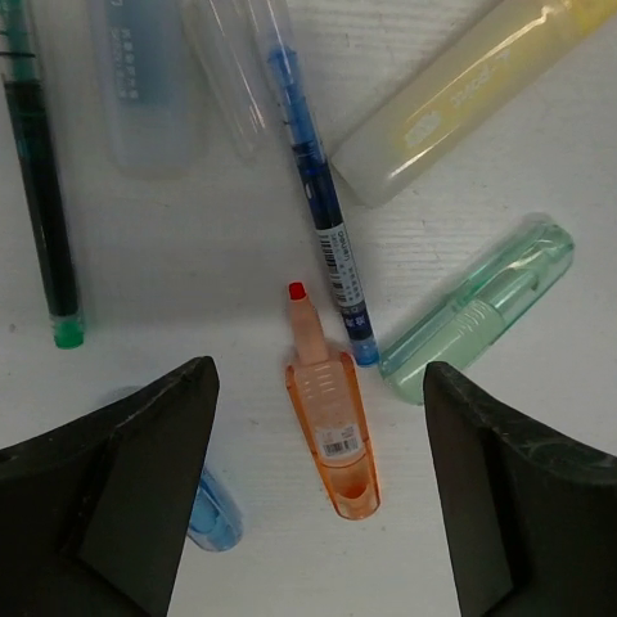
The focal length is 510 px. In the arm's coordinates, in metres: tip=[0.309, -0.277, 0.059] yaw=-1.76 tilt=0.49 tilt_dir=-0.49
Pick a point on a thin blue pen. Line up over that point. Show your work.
Thin blue pen: at (361, 334)
Spot straight below the gripper: (306, 320)
Error right in the image ≈ 0.021 m
Error up in the image ≈ -0.006 m
Image right, in the arm's axes = (cos(yaw), sin(yaw)) = (cos(-1.76), sin(-1.76)) = (-0.188, -0.982)
Image up, in the arm's axes = (-sin(yaw), cos(yaw)) = (0.982, -0.188)
Move = error right × image right + error up × image up = 0.021 × (-0.188, -0.982) + (-0.006) × (0.982, -0.188) = (-0.010, -0.019) m
Target = tip + move = (0.309, -0.277) + (-0.010, -0.019) = (0.299, -0.296) m
Distance to move = √((-0.010)² + (-0.019)²) = 0.021 m
Lined up already (within 0.02 m)? 0.021 ≥ 0.02, so no
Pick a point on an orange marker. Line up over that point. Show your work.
Orange marker: at (321, 379)
Spot straight below the gripper: (306, 320)
Error right in the image ≈ 0.005 m
Error up in the image ≈ -0.023 m
Image right, in the arm's axes = (cos(yaw), sin(yaw)) = (cos(-1.76), sin(-1.76)) = (-0.188, -0.982)
Image up, in the arm's axes = (-sin(yaw), cos(yaw)) = (0.982, -0.188)
Move = error right × image right + error up × image up = 0.005 × (-0.188, -0.982) + (-0.023) × (0.982, -0.188) = (-0.024, -0.001) m
Target = tip + move = (0.309, -0.277) + (-0.024, -0.001) = (0.285, -0.278) m
Distance to move = √((-0.024)² + (-0.001)²) = 0.024 m
Lined up already (within 0.02 m)? 0.024 ≥ 0.02, so no
